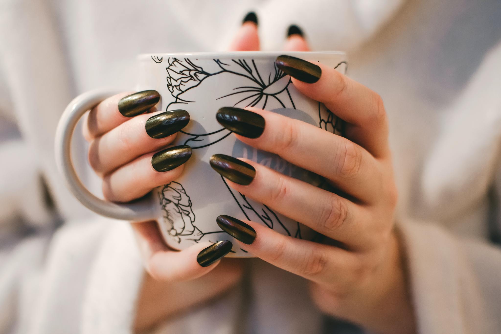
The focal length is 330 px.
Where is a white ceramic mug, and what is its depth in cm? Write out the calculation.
Location: (206, 139)
Endpoints: (85, 206), (344, 61)
Apparent span = √((344 - 85)² + (206 - 61)²) = 297 px
Physical span ≈ 11.5 cm
Distance from the camera = focal length × physical span / apparent span = 330 × 11.5 / 297 = 12.8 cm
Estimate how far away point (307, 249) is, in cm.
14.1
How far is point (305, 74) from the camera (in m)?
0.116
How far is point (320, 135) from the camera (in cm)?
12.6
